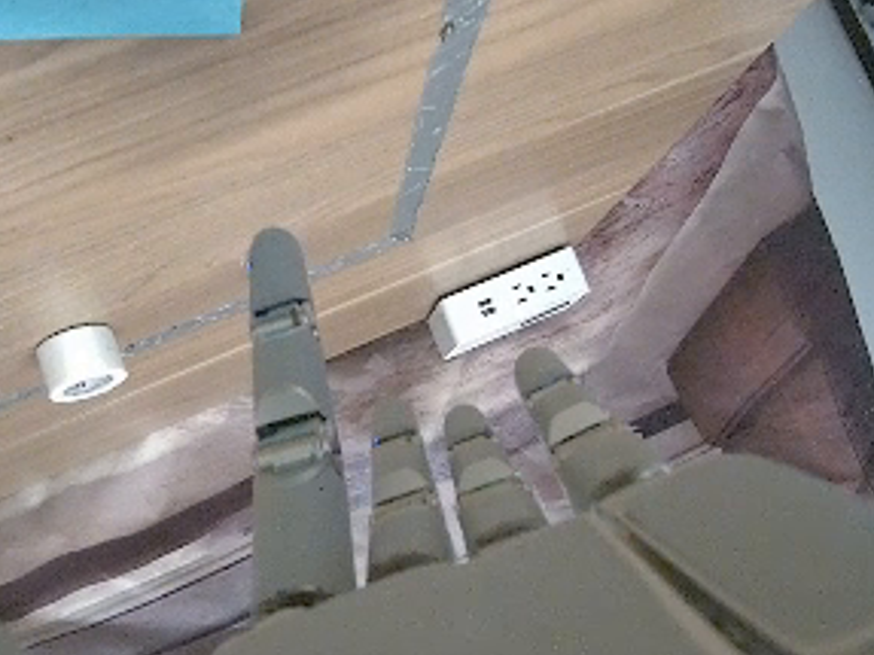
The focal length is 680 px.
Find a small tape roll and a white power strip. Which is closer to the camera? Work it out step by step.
Small tape roll: at (83, 367), depth ~ 34.4 cm
White power strip: at (534, 290), depth ~ 63.5 cm
Depths: 34.4 < 63.5
Answer: small tape roll
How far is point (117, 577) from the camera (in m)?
0.661
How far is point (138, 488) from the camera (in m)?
0.679
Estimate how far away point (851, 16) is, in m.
1.461
